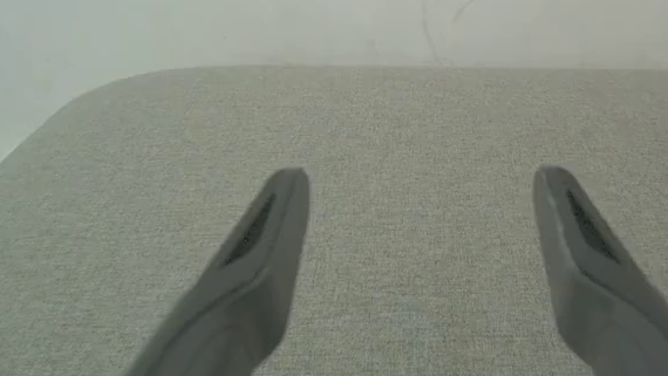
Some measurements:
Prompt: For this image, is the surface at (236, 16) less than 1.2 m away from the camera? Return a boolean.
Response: True

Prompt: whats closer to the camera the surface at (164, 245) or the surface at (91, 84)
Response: surface at (164, 245)

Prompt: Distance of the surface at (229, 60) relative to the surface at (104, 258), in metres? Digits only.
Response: 0.379

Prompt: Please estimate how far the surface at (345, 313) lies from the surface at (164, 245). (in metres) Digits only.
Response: 0.108

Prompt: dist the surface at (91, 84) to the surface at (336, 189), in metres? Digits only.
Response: 0.483

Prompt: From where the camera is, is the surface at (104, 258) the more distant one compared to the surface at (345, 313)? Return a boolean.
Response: True

